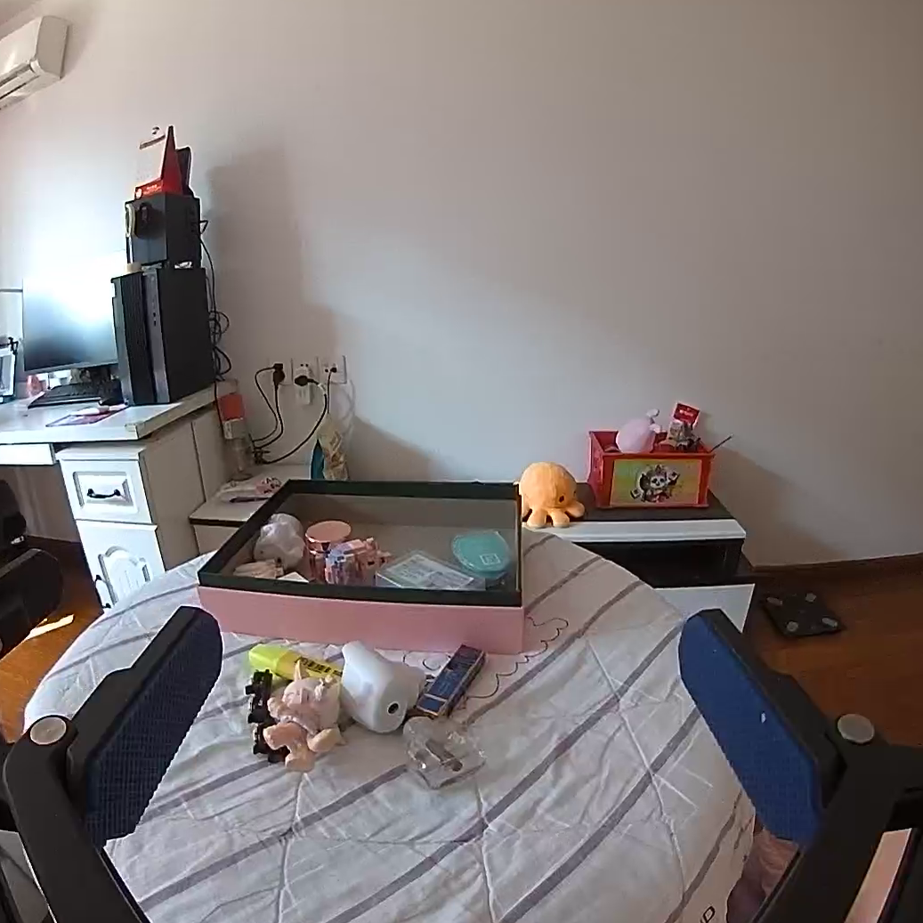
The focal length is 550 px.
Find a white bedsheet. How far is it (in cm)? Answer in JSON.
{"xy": [578, 870], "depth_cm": 22.6}
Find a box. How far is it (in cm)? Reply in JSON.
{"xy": [409, 517], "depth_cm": 65.5}
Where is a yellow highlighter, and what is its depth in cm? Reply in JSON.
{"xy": [266, 658], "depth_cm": 39.8}
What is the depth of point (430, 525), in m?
0.653
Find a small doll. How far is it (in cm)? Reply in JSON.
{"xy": [305, 710], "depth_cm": 32.6}
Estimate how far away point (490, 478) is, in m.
1.689
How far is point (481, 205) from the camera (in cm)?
146.0
